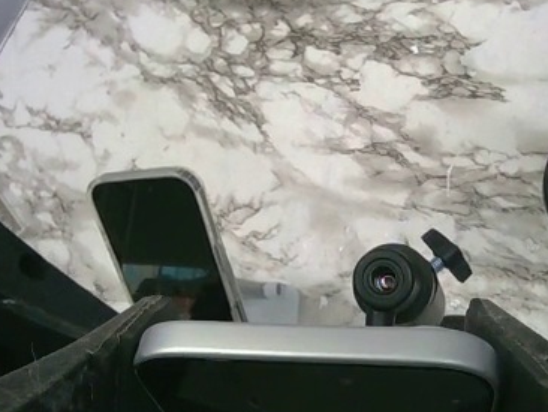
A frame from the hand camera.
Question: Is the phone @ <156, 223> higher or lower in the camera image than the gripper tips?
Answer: higher

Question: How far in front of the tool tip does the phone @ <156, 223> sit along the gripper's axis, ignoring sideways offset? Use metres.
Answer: 0.146

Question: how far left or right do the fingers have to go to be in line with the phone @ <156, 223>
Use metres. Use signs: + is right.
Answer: -0.102

